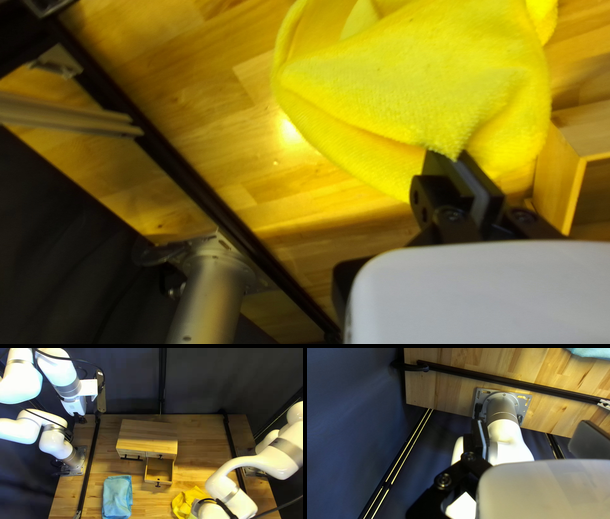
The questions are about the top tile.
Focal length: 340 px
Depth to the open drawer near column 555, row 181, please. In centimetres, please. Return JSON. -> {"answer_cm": 34.2}
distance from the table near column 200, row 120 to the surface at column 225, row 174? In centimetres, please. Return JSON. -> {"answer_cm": 8.4}
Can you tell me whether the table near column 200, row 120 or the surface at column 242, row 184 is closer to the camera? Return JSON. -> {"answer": "table near column 200, row 120"}
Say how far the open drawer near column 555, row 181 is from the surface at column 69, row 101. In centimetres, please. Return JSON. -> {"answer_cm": 52.4}
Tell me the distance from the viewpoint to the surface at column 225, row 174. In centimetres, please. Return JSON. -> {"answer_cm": 43.1}
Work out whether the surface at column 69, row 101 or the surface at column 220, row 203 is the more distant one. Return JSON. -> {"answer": "surface at column 220, row 203"}
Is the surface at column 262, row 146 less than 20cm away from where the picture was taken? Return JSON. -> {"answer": false}
